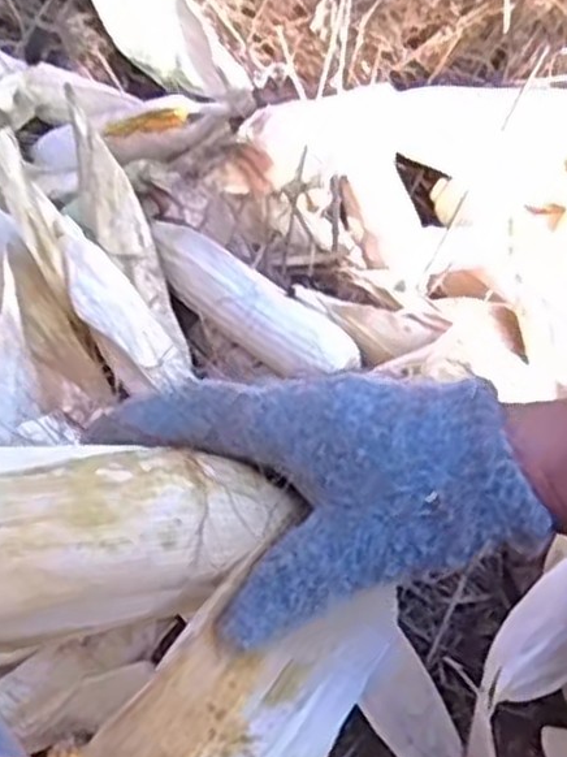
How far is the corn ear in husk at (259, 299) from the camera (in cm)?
80.1
